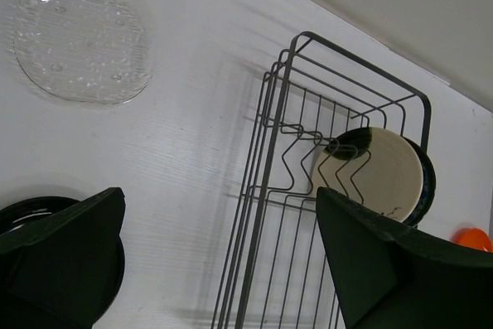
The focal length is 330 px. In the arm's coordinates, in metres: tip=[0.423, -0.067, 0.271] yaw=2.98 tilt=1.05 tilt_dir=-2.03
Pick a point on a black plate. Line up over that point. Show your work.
Black plate: at (31, 210)
Going straight down, the gripper lands at: (125, 191)
Gap right in the image ≈ -0.093 m
Gap up in the image ≈ -0.017 m
Image right, in the arm's axes = (cos(yaw), sin(yaw)) = (cos(2.98), sin(2.98)) = (-0.987, 0.161)
Image up, in the arm's axes = (-sin(yaw), cos(yaw)) = (-0.161, -0.987)
Move = gap right × image right + gap up × image up = -0.093 × (-0.987, 0.161) + (-0.017) × (-0.161, -0.987) = (0.095, 0.002) m
Goal = tip + move = (0.423, -0.067) + (0.095, 0.002) = (0.518, -0.065) m
Distance to move = √(0.095² + 0.002²) = 0.095 m
Lined up before the move (within 0.02 m)? 0.095 ≥ 0.02, so no
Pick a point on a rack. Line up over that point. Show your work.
Rack: at (322, 92)
Going straight down, the gripper lands at: (125, 191)
Gap right in the image ≈ 0.298 m
Gap up in the image ≈ 0.153 m
Image right, in the arm's axes = (cos(yaw), sin(yaw)) = (cos(2.98), sin(2.98)) = (-0.987, 0.161)
Image up, in the arm's axes = (-sin(yaw), cos(yaw)) = (-0.161, -0.987)
Move = gap right × image right + gap up × image up = 0.298 × (-0.987, 0.161) + 0.153 × (-0.161, -0.987) = (-0.319, -0.103) m
Goal = tip + move = (0.423, -0.067) + (-0.319, -0.103) = (0.104, -0.170) m
Distance to move = √((-0.319)² + (-0.103)²) = 0.335 m
Lined up before the move (within 0.02 m)? 0.335 ≥ 0.02, so no
